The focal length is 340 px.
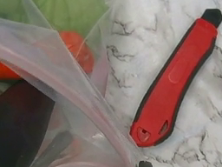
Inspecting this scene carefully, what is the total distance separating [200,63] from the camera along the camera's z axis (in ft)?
1.081

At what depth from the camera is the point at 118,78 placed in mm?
357

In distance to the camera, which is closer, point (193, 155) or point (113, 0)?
point (193, 155)

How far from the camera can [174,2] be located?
0.361 metres

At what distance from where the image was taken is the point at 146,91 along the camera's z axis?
350 mm

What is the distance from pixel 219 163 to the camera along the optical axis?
32.3 centimetres

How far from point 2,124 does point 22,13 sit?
0.100 m

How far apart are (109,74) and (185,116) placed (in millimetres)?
89

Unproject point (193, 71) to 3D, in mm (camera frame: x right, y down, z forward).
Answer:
(81, -11, 327)

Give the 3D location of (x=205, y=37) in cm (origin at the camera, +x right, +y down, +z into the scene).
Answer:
(9.3, -4.4, 33.2)

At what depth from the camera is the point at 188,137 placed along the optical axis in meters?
0.333

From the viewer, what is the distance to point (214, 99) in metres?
0.335

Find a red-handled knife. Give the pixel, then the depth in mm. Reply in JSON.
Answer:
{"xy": [175, 78], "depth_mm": 327}

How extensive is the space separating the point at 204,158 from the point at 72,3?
0.618 feet

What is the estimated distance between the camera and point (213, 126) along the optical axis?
331 millimetres

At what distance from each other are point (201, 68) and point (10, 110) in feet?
0.642

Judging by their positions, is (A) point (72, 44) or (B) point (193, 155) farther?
(B) point (193, 155)
